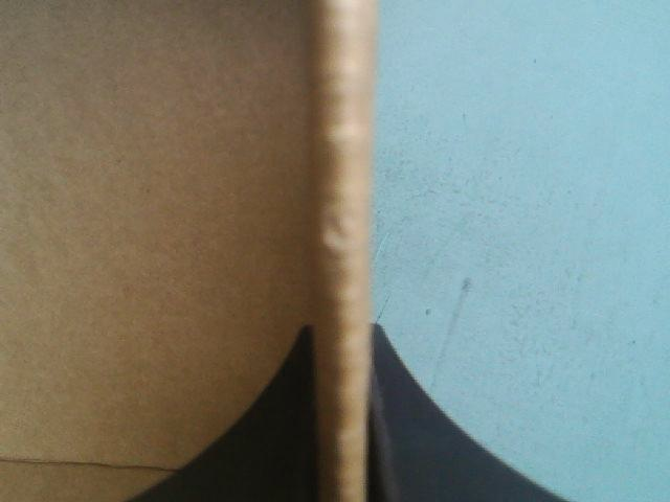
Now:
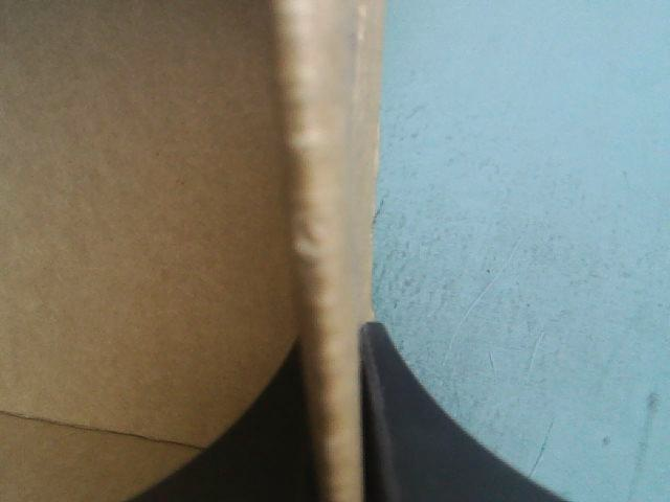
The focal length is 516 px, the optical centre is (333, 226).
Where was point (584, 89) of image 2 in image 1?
[439, 49]
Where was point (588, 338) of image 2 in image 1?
[422, 237]
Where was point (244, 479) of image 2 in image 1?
on the gripper
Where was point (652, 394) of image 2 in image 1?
[467, 279]
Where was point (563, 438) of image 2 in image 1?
[396, 309]
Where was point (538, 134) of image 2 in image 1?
[399, 83]
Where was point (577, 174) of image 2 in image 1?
[426, 114]
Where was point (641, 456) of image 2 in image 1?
[453, 323]
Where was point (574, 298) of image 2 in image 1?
[414, 208]
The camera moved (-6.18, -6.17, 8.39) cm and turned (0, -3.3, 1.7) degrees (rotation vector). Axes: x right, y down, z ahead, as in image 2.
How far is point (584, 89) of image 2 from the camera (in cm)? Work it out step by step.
Same point in image 1: (439, 49)
Lens distortion: small
Corrected for the turn = (439, 49) rotated by (0, 3.3, -1.7) degrees = (465, 43)
Disparity in x = 465 − 584 = -119 px
Pixels from centre = 465 − 333 = 132 px
Depth = (focal length × move right − pixels from centre × move ahead) / disparity = (516 × (-6.18) − 132 × 8.39) / (-119) = (-3188.88 − 1107.48) / (-119) = -4296.36 / (-119) = 36.1 cm
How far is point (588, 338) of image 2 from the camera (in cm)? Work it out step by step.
Same point in image 1: (422, 237)
Lens distortion: small
Corrected for the turn = (422, 237) rotated by (0, 3.3, -1.7) degrees = (453, 234)
Disparity in x = 453 − 588 = -135 px
Pixels from centre = 453 − 333 = 120 px
Depth = (focal length × move right − pixels from centre × move ahead) / disparity = (516 × (-6.18) − 120 × 8.39) / (-135) = (-3188.88 − 1006.8) / (-135) = -4195.68 / (-135) = 31.1 cm
